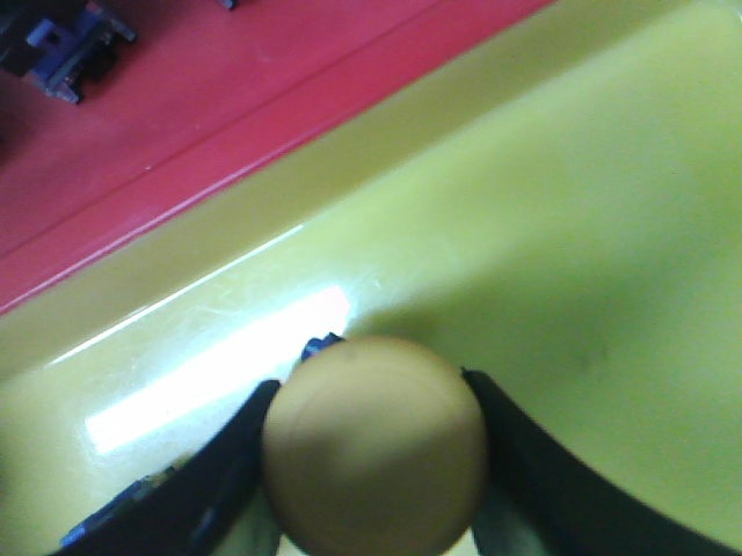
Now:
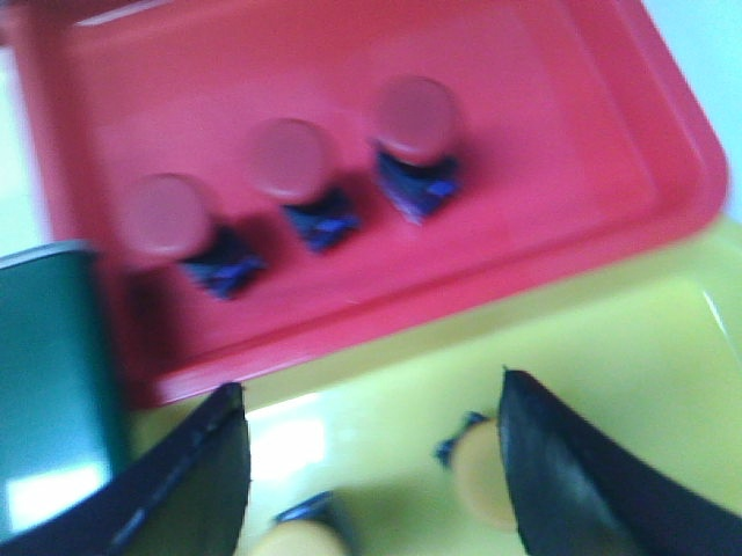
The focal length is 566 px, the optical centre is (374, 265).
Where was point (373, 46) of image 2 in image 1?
out of view
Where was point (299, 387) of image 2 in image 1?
[84, 317]
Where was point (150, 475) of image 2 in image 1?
on the gripper
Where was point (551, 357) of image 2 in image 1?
[462, 187]
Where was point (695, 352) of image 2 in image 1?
[695, 126]
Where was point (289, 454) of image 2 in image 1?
[99, 415]
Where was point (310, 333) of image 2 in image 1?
[44, 234]
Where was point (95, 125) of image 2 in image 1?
out of view
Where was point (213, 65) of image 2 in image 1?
out of view
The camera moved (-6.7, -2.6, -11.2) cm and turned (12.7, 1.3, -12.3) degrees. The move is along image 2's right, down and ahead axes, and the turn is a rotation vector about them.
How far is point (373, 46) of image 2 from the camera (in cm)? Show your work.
Same point in image 1: out of view, so can't triangulate
Depth ≈ 34.6 cm
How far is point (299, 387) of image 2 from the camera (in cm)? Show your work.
Same point in image 1: (84, 317)
Lens distortion: small
Without the rotation = (84, 317) rotated by (-12.7, -1.3, 12.3) degrees = (39, 380)
Disparity in x = 39 - 299 = -260 px
Pixels from centre = 39 - 374 = -335 px
Depth = (focal length · move right - pixels from centre · move ahead) / disparity = (566 · (-6.7) - (-335) · (-11.2)) / (-260) = (-3792.2 - 3752) / (-260) = -7544.2 / (-260) = 29.0 cm
